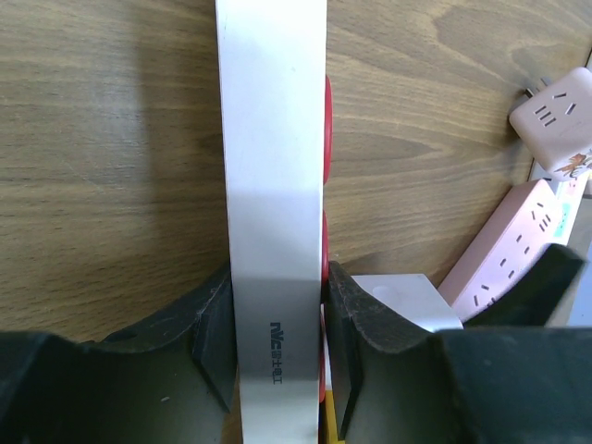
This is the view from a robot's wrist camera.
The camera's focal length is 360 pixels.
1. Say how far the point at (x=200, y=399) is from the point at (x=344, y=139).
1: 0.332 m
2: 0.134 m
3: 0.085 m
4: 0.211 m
2: 0.134 m
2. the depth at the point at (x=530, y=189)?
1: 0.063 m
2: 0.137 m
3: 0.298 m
3: 0.298 m
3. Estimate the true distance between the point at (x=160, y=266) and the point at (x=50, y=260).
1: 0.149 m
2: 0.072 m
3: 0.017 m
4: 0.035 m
4: 0.035 m
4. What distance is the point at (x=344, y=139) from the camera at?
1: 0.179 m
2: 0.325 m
1: 0.179 m
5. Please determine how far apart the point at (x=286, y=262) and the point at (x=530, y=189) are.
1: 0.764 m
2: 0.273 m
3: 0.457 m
2: 0.273 m
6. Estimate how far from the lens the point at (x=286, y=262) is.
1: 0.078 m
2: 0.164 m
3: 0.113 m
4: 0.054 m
3: 0.113 m
